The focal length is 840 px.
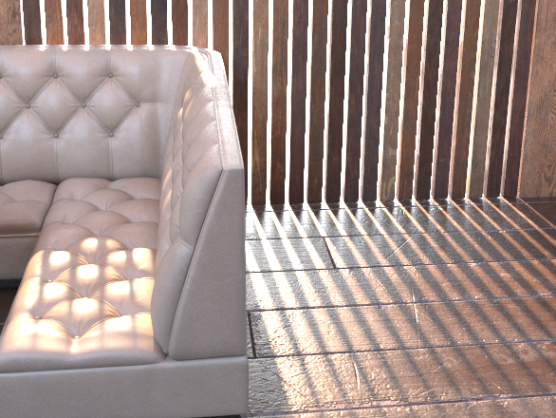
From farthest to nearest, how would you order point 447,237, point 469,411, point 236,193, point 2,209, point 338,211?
point 338,211 > point 447,237 > point 2,209 > point 469,411 > point 236,193

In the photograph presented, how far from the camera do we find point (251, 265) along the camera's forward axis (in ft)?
12.2

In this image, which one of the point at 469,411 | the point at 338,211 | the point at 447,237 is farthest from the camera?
the point at 338,211

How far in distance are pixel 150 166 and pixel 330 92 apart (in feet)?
3.18

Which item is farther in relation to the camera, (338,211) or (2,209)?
(338,211)

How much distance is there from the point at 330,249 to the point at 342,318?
23.9 inches

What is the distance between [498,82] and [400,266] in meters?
1.17

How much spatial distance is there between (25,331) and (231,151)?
0.82 m

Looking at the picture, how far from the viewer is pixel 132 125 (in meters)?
3.78

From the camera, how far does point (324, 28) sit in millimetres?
4002

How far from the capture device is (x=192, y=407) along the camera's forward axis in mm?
2653

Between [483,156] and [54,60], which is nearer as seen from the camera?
[54,60]

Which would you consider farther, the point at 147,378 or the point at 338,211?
the point at 338,211

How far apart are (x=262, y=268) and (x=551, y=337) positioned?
48.2 inches

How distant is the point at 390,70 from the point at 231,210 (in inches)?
77.1

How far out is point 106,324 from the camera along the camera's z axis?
2657 mm

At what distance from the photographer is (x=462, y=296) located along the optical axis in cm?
348

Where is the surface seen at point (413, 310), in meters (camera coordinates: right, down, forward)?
(0.54, 0.40, 3.38)

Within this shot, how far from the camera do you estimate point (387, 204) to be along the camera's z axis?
4.36 m

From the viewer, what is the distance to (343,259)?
3777 millimetres

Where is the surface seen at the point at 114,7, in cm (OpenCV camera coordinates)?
(-76, -94, 386)

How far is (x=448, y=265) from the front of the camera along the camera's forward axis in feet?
12.3

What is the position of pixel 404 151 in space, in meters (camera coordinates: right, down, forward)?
(0.65, -0.29, 4.30)
